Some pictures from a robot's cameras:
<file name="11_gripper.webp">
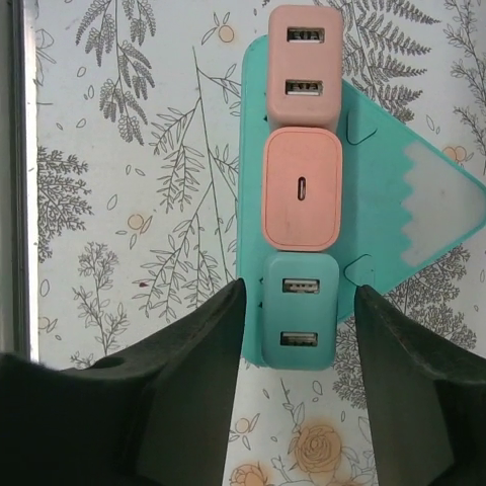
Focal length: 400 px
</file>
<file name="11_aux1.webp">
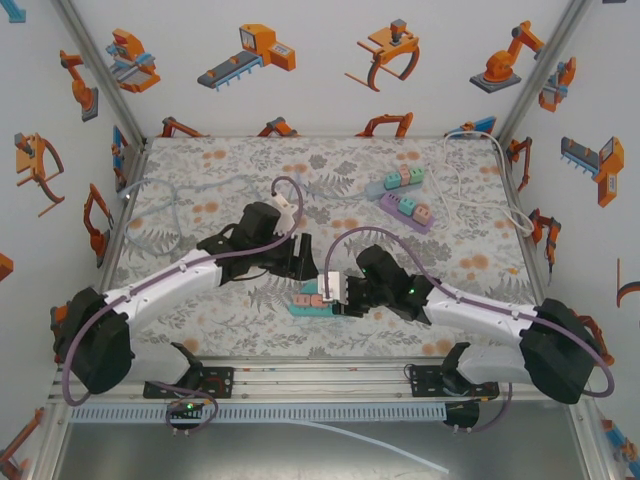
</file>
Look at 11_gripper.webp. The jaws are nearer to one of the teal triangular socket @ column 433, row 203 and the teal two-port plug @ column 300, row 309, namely the teal two-port plug.
